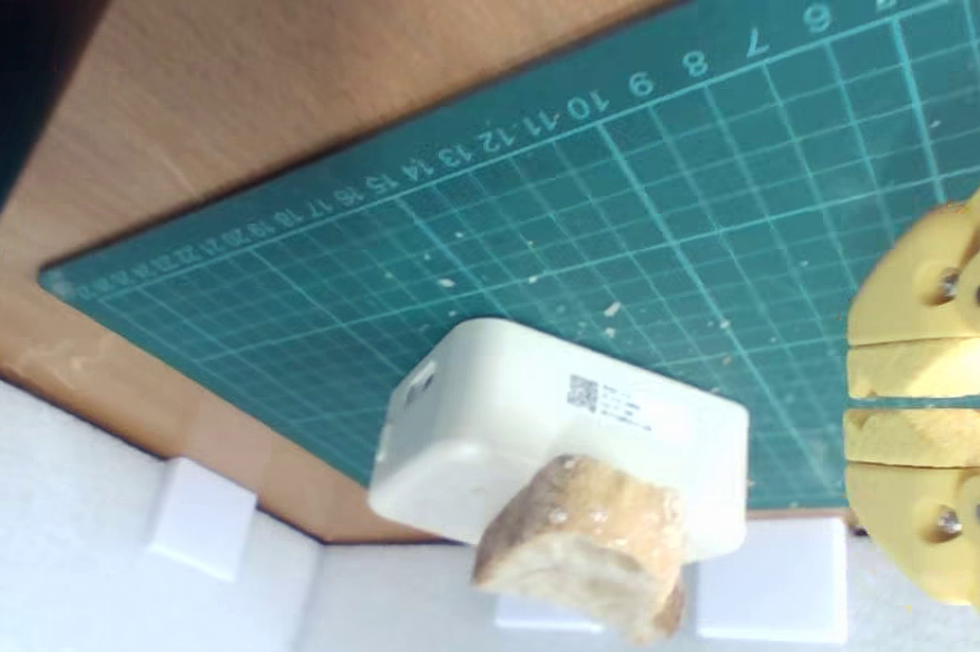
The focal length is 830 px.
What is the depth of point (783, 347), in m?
0.319
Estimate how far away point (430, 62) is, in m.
0.229
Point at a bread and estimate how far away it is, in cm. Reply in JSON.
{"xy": [584, 541], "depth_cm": 31.2}
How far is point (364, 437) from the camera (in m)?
0.483
